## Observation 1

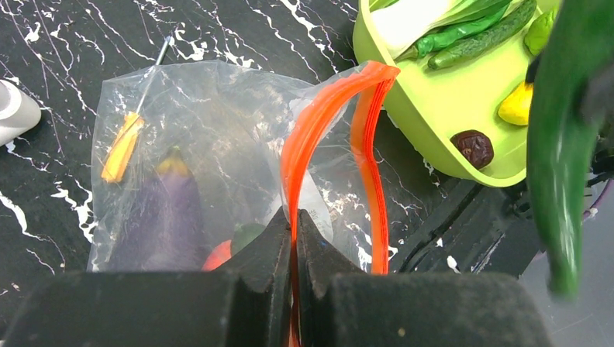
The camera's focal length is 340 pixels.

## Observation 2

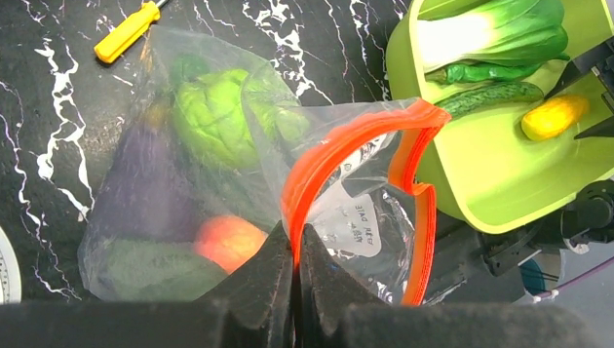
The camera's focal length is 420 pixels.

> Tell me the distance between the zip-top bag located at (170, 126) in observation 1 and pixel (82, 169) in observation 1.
About 91 mm.
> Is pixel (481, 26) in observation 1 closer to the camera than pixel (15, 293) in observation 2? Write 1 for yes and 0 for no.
0
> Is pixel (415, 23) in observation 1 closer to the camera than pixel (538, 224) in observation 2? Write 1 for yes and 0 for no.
1
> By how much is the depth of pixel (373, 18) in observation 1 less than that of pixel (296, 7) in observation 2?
72 mm.
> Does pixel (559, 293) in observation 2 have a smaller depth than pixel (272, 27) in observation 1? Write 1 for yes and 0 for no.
0
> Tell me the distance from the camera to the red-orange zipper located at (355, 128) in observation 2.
About 128 mm.
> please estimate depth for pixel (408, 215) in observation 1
About 407 mm.
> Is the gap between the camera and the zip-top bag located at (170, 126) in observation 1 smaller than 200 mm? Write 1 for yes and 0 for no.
0
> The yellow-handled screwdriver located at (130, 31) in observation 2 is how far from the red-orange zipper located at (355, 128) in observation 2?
About 305 mm.
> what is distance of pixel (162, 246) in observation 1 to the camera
About 317 mm.
